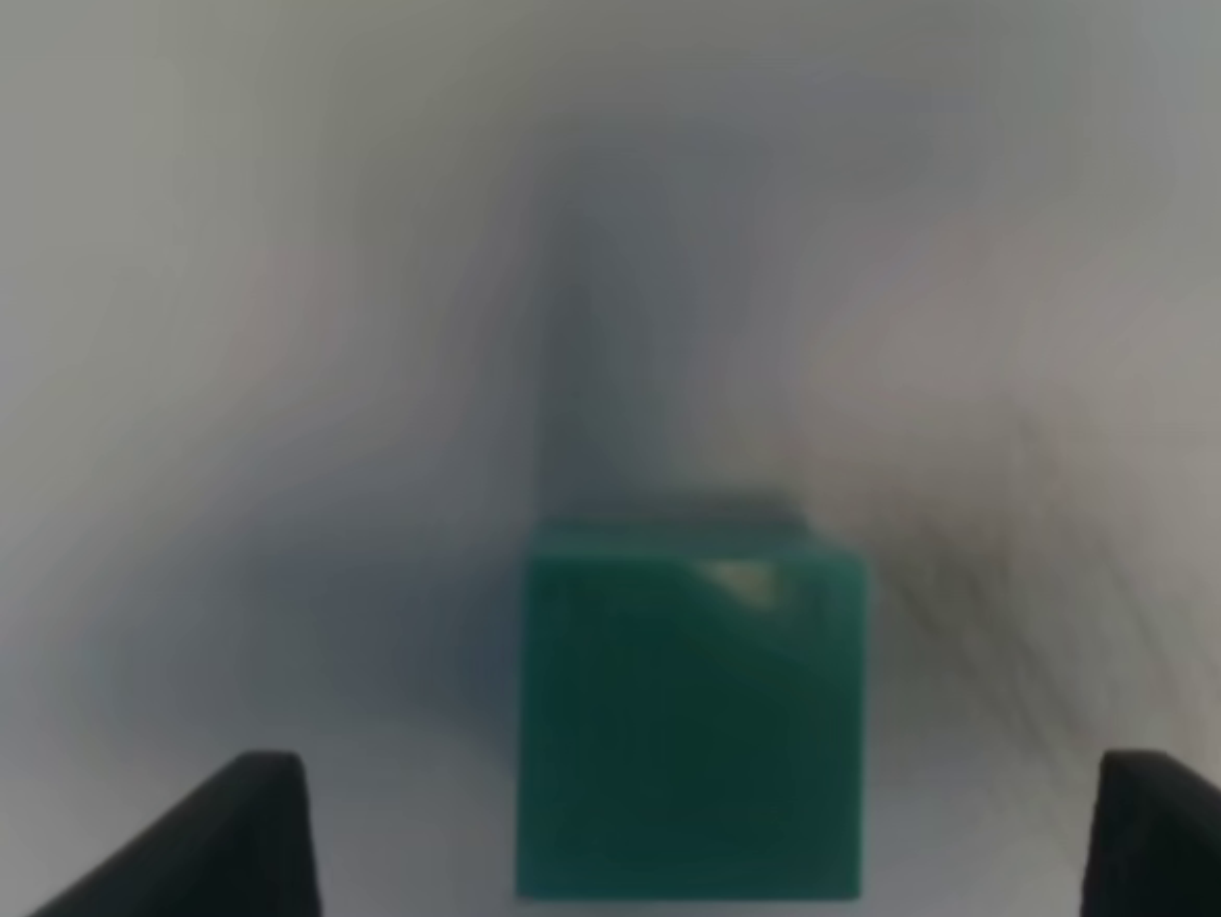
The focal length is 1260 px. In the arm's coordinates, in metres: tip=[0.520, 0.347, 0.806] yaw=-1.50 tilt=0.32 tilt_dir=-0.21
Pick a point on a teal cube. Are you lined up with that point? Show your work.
Teal cube: pixel (690, 709)
Spot straight below the gripper: (691, 736)
Error right in the image ≈ 0.000 m
Error up in the image ≈ 0.003 m
Image right, in the arm's axes = (cos(yaw), sin(yaw)) = (cos(-1.50), sin(-1.50)) = (0.071, -0.997)
Image up, in the arm's axes = (-sin(yaw), cos(yaw)) = (0.997, 0.071)
Move = error right × image right + error up × image up = 0.000 × (0.071, -0.997) + 0.003 × (0.997, 0.071) = (0.003, 0.000) m
New position = tip + move = (0.520, 0.347) + (0.003, 0.000) = (0.523, 0.347) m
Distance to move = √(0.003² + 0.000²) = 0.003 m
Lined up (within 0.02 m)? 0.003 < 0.02, so yes
